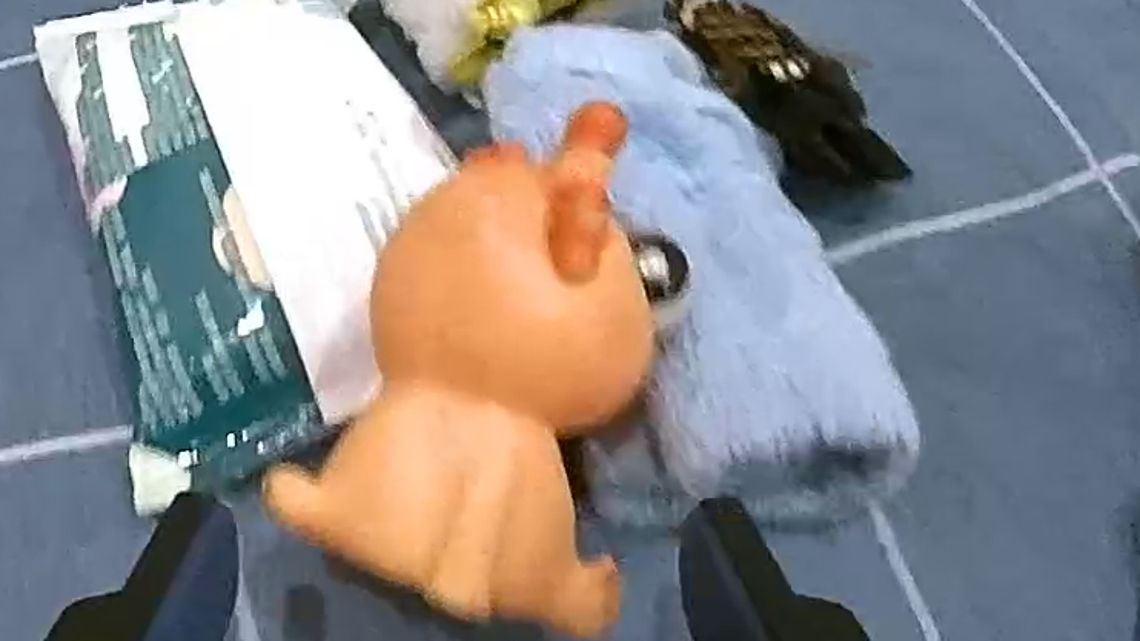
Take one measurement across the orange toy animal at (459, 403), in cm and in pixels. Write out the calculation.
Physical span ≈ 6.9 cm
Endpoints: (433, 603), (495, 144)
Apparent span = √((495 - 433)² + (603 - 144)²) = 463 px
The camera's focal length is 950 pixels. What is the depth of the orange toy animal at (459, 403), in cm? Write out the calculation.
Depth = focal length × physical span / apparent span = 950 × 6.9 / 463 = 14.2 cm
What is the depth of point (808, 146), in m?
0.203
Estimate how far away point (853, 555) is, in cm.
17.0
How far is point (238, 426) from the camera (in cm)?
17.4
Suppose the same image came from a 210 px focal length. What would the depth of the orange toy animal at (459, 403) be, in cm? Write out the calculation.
Depth = focal length × physical span / apparent span = 210 × 6.9 / 463 = 3.1 cm
